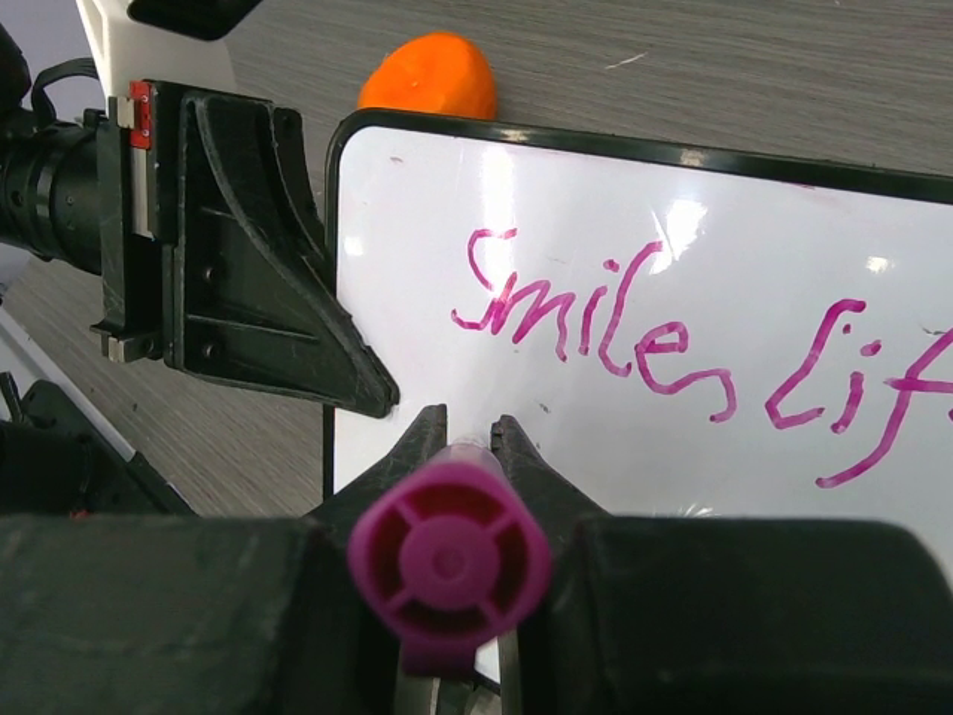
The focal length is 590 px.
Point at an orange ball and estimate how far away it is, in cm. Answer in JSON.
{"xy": [438, 75], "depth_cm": 32.9}
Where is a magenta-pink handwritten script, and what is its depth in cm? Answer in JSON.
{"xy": [666, 338], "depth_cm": 15.9}
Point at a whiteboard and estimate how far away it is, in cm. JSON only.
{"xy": [712, 343], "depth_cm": 15.4}
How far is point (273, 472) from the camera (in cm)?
34.4
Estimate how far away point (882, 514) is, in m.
0.144
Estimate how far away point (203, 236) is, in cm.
20.3
